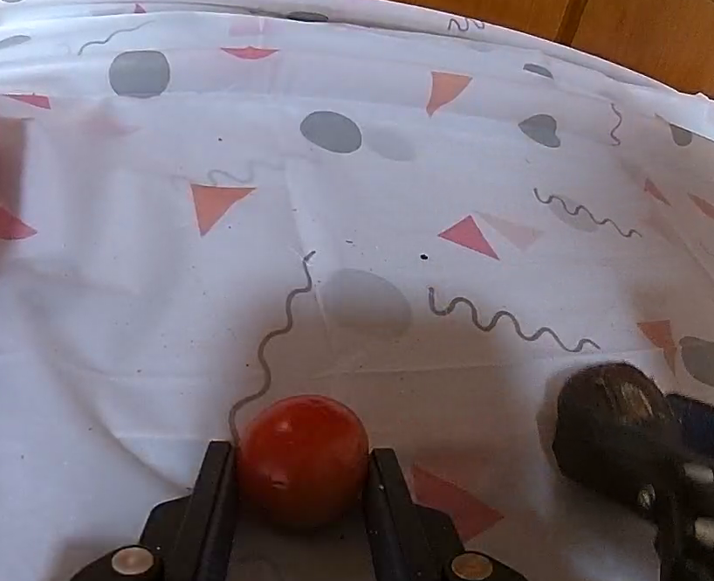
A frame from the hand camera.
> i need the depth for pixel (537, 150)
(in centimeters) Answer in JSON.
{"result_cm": 29}
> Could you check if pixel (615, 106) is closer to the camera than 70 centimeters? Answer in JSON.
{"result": true}
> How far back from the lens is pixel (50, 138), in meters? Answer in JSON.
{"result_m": 0.19}
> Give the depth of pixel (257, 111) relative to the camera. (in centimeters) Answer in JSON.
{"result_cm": 25}
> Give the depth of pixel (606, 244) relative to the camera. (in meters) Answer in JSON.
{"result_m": 0.25}
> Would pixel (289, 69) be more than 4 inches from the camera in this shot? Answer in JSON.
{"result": true}
